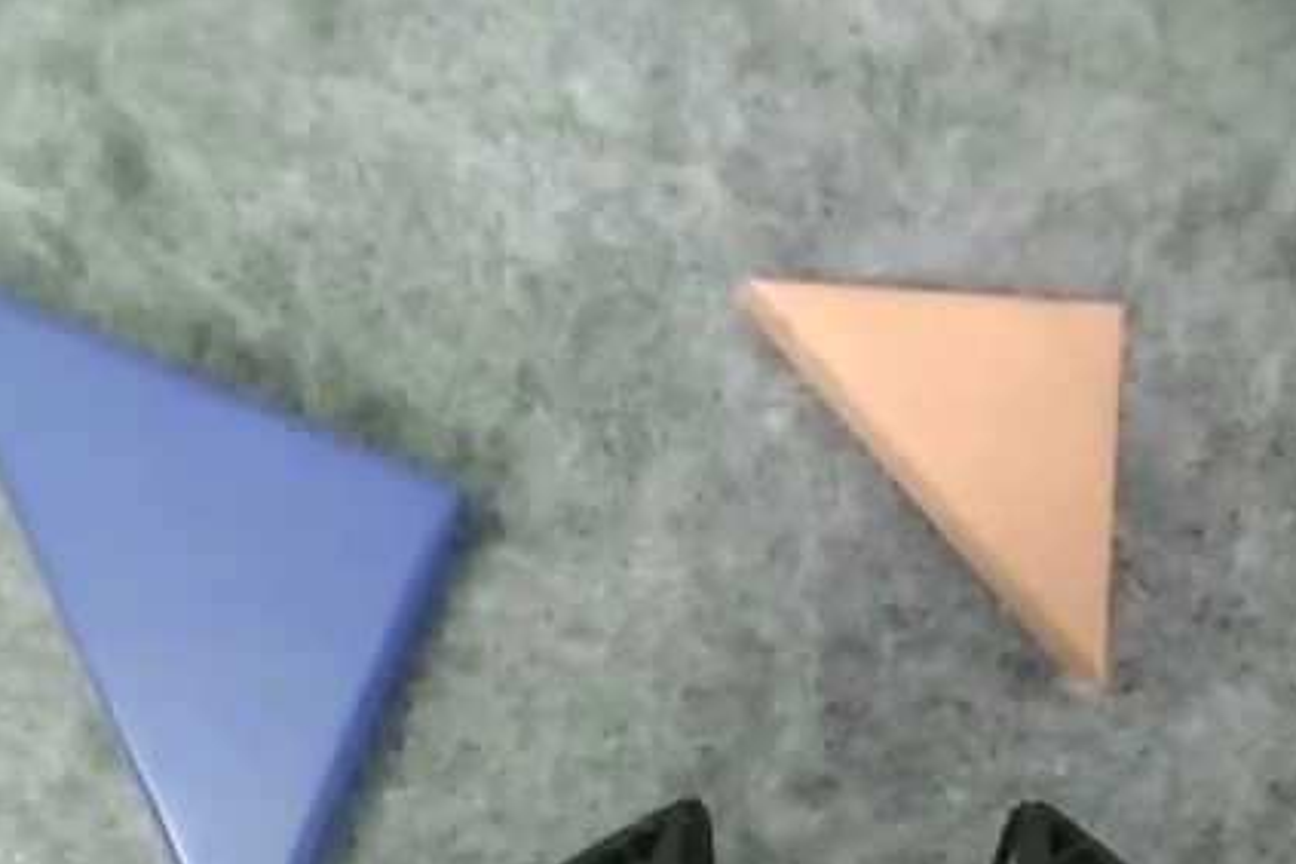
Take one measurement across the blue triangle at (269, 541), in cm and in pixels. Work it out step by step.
Real size ≈ 3.1 cm
Endpoints: (70, 634), (417, 472)
Size in pixels = √((417 - 70)² + (634 - 472)²) = 383 px
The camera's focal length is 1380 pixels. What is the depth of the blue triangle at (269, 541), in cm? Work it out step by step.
Depth = focal length · real size / size in pixels = 1380 · 3.1 / 383 = 11.2 cm
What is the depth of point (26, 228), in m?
0.120
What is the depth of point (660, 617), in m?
0.128
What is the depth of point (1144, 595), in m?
0.134
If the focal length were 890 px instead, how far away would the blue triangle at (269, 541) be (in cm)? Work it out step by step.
Depth = focal length · real size / size in pixels = 890 · 3.1 / 383 = 7.2 cm
